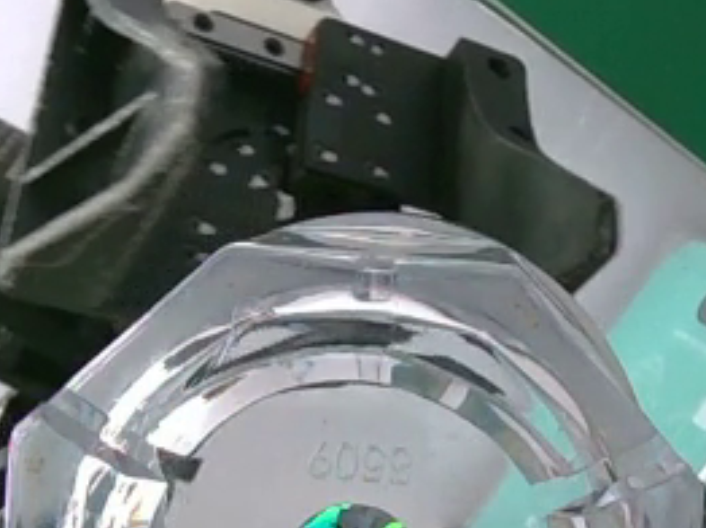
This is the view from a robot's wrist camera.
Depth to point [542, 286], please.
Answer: 4.3 inches
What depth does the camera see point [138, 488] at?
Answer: 3.8 inches
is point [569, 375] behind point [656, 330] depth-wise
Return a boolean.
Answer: False
